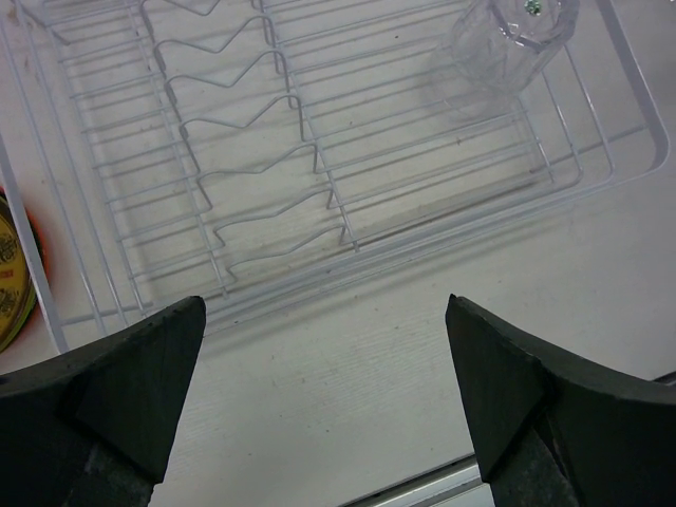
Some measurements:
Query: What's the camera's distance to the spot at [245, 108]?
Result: Around 35.6 centimeters.
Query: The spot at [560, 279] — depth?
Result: Somewhere near 38.3 centimeters.
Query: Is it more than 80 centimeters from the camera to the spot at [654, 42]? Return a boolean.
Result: False
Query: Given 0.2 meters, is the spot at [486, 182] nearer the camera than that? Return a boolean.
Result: False
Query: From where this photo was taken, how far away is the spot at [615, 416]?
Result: It's about 6.1 centimeters away.
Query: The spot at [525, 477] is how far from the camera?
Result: 9.1 centimeters or so.
